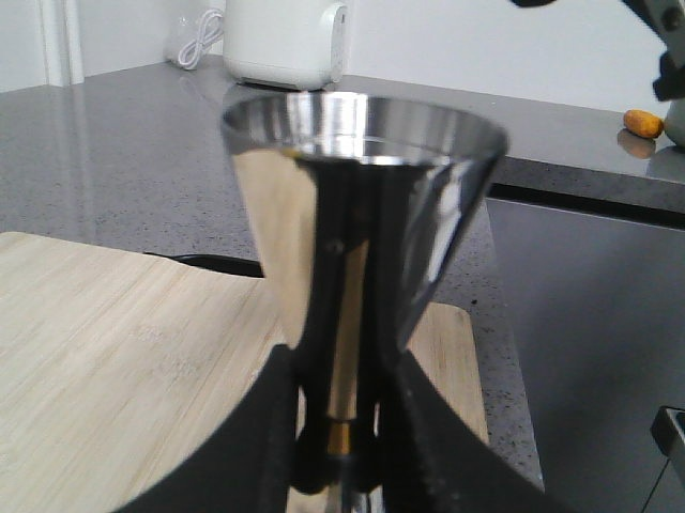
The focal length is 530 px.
Query: Tell me the distance from the viewpoint to point (x=537, y=106). (in centimetres) Format: JSON
Result: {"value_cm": 112.9}
Query: Tell me the distance from the viewpoint to point (x=338, y=383). (in centimetres) Format: JSON
Result: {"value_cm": 8.8}
Query: Tell me the distance from the viewpoint to point (x=301, y=206). (in centimetres) Format: JSON
Result: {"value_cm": 7.4}
Query: Tell me the distance from the viewpoint to point (x=224, y=203). (in centimetres) Format: JSON
Result: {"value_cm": 44.7}
